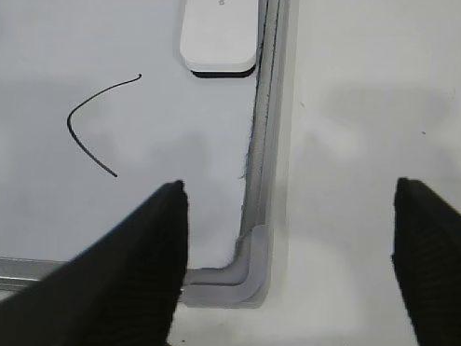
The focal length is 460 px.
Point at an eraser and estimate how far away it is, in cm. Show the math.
Pixel: (221, 18)
Edges: (184, 14), (257, 19)
Apparent size = sqrt((257 - 184)^2 + (19 - 14)^2) = 73 px
Physical size: about 6.0 cm
Depth = focal length * physical size / apparent size = 460 * 6.0 / 73 = 37.8 cm
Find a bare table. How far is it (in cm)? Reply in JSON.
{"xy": [440, 47], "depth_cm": 40.9}
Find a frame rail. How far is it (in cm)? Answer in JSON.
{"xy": [268, 94], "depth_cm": 36.3}
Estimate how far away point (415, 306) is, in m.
0.10
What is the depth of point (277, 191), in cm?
32.5
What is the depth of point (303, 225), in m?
0.31
